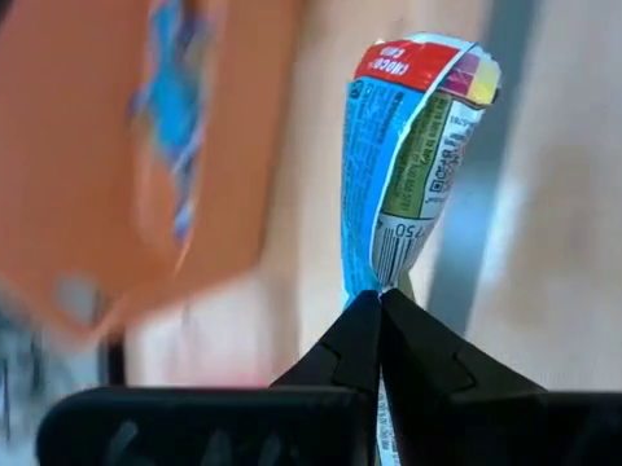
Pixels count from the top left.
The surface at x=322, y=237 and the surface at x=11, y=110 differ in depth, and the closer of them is the surface at x=322, y=237.
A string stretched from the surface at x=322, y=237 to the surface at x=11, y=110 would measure 26.0 cm.
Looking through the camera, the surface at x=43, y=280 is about 35.0 cm away.
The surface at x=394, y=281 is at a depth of 10.6 cm.
